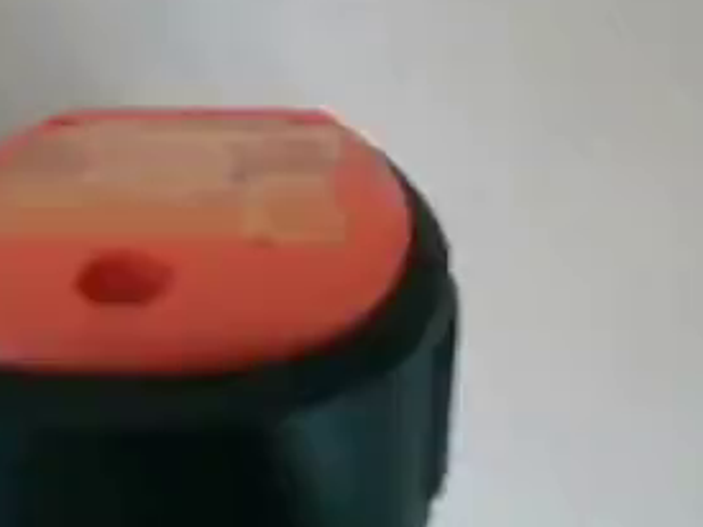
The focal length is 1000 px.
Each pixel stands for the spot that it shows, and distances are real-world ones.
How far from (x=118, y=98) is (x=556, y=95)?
14.5cm

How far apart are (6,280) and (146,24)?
0.677ft

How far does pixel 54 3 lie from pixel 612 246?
23.1 centimetres

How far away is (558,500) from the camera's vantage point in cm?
49.7

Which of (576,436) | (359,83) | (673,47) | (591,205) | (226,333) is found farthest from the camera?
(576,436)

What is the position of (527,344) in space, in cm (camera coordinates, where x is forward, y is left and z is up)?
(41.2, -7.1, -3.3)

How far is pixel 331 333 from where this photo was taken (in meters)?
0.078

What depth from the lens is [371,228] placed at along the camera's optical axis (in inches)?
3.51

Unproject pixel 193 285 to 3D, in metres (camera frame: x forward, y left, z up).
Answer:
(0.081, 0.013, -0.002)

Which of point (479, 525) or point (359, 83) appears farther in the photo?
point (479, 525)

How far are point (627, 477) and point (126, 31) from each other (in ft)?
1.146

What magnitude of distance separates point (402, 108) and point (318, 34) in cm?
4.1

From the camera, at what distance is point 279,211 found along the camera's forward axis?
0.090 m

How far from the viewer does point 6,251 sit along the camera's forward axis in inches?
3.24

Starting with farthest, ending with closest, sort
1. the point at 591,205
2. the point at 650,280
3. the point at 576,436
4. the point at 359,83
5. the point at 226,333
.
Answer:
1. the point at 576,436
2. the point at 650,280
3. the point at 591,205
4. the point at 359,83
5. the point at 226,333

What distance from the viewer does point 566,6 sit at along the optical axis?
317 millimetres

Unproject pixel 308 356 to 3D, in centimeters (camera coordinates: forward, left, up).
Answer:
(7.7, 0.3, -0.7)

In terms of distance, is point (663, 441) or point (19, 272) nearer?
point (19, 272)

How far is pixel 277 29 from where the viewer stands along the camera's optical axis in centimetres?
28.7

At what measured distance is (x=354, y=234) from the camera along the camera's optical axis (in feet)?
0.289

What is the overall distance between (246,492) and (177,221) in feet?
0.085

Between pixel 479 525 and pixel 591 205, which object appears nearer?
pixel 591 205

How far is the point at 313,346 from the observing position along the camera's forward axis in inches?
3.04
